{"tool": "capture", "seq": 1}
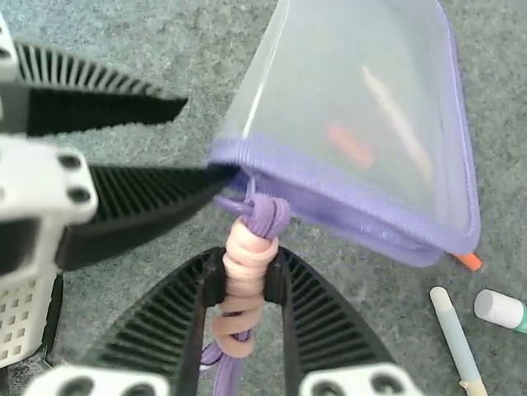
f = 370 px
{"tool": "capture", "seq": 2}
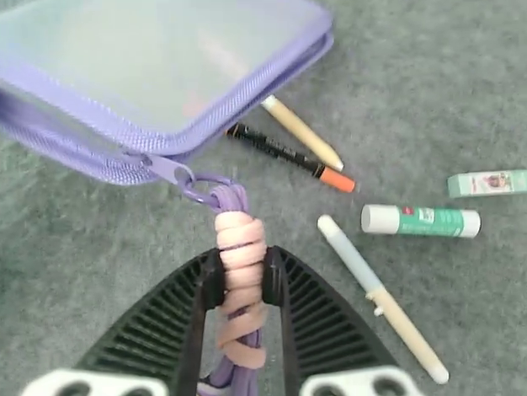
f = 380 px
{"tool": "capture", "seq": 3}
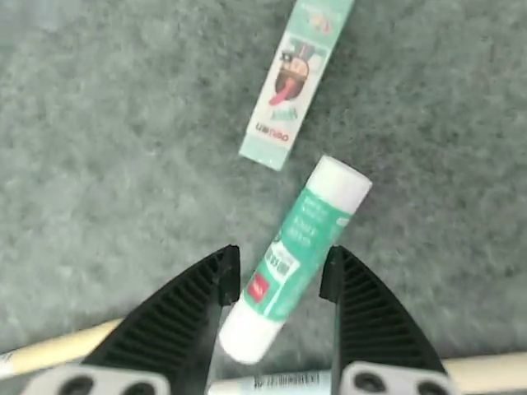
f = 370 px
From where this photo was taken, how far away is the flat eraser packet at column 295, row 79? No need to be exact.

The flat eraser packet at column 295, row 79 sits about 12 centimeters away.

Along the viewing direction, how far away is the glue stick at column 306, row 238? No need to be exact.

The depth is 13 centimeters.

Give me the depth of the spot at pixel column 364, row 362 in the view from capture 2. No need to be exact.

8 centimeters, roughly.

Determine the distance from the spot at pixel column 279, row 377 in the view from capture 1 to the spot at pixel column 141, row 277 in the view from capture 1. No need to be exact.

It's about 12 centimeters.

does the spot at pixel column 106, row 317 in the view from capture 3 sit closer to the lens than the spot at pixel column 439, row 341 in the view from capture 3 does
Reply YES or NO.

NO.

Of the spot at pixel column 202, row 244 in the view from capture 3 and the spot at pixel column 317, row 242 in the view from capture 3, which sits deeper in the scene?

The spot at pixel column 202, row 244 in the view from capture 3 is farther.

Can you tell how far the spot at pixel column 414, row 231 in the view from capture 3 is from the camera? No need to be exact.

Somewhere near 14 centimeters.

